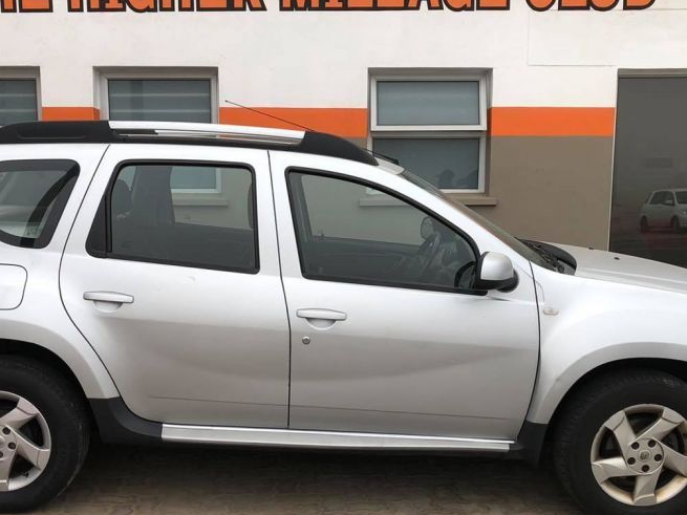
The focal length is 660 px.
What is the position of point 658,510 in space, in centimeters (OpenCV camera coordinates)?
(147, 118, 317)

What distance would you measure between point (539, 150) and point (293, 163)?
14.3ft

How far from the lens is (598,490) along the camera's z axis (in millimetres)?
3141

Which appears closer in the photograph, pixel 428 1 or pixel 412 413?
pixel 412 413

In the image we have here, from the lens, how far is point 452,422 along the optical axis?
3.15 meters

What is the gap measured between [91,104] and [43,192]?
12.5 feet

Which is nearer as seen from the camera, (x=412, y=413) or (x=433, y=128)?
(x=412, y=413)

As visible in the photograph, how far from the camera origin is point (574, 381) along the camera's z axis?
10.0 feet

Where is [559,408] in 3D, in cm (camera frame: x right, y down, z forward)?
(102, 71, 316)

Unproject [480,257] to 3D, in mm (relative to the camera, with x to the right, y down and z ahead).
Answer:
(631, -1, 3050)

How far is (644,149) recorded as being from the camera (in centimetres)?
714

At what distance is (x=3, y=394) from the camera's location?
3.04m

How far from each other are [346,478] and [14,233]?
2146 mm

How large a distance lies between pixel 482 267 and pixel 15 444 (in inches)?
91.7

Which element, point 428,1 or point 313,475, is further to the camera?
point 428,1

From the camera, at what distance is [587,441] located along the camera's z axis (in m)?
3.08

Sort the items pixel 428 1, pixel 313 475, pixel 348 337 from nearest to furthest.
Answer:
pixel 348 337
pixel 313 475
pixel 428 1

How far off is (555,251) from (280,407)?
188 centimetres

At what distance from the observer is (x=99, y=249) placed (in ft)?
10.1

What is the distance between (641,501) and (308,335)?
1.74 metres

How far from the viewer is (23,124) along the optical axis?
337 centimetres

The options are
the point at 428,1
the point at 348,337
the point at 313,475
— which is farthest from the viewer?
the point at 428,1

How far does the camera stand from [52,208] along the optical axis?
3.11 meters
